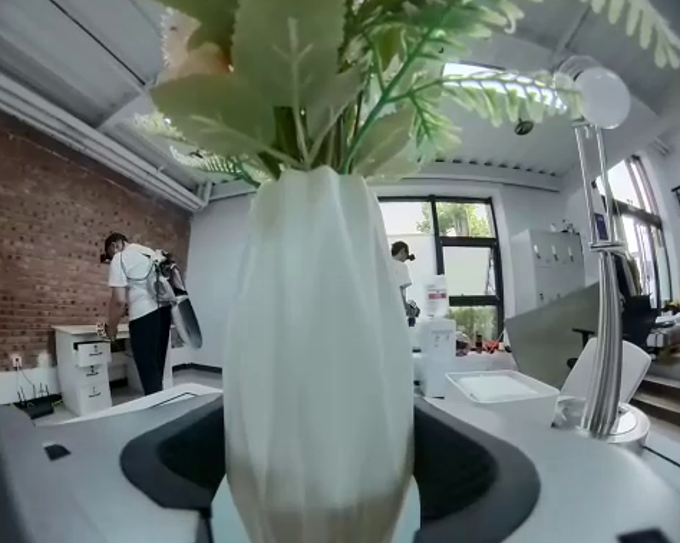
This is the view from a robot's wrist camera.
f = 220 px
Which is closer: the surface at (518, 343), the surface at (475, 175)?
The surface at (518, 343).
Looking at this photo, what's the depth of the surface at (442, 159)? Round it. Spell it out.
Two hundred sixty centimetres.
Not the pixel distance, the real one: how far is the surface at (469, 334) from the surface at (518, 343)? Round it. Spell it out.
One hundred eight centimetres.
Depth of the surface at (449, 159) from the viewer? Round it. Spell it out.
Two hundred fifty-eight centimetres.
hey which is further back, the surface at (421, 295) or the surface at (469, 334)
The surface at (469, 334).
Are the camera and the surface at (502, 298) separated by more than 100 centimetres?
Yep.
